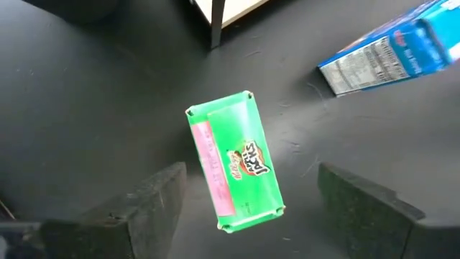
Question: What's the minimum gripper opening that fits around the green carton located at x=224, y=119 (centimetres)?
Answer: 3.9 centimetres

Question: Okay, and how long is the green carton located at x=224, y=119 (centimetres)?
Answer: 7.5 centimetres

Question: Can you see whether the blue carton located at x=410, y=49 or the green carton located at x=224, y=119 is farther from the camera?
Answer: the blue carton

